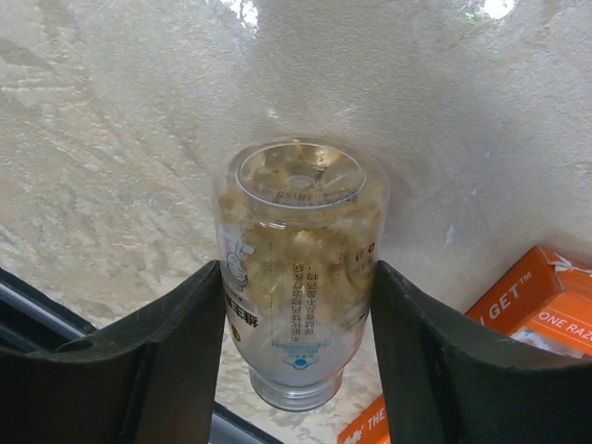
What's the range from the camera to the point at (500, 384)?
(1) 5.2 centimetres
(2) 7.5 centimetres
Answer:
(1)
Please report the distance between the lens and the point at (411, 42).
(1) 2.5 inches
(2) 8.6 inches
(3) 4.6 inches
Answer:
(3)
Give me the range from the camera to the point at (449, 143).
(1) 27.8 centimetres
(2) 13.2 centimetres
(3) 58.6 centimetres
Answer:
(2)
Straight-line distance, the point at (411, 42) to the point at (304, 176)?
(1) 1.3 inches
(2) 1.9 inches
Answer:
(2)
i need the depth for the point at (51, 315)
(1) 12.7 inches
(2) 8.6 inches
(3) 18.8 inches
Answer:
(2)
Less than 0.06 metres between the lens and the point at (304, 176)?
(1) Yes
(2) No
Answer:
(2)
